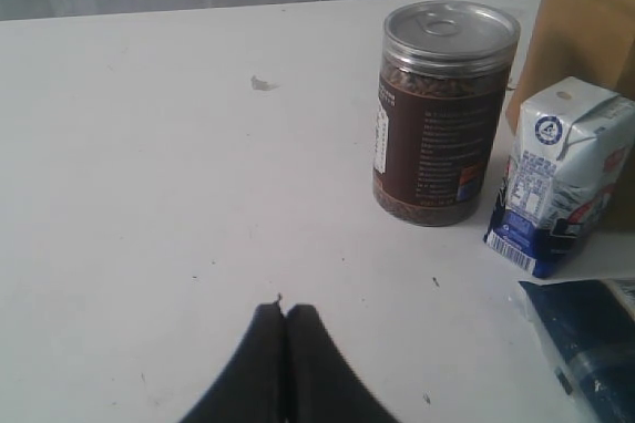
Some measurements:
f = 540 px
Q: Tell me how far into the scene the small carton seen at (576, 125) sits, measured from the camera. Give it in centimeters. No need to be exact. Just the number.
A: 26
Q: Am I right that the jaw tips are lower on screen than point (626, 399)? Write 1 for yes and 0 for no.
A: 0
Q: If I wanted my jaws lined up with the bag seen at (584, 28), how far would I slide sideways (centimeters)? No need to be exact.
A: right by 16
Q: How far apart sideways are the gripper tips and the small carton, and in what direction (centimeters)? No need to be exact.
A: right by 14
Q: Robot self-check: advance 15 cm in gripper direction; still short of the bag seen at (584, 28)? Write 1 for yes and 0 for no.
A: 1
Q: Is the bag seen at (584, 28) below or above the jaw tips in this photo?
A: above
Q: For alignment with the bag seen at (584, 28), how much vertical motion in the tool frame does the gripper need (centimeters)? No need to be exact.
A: up by 5
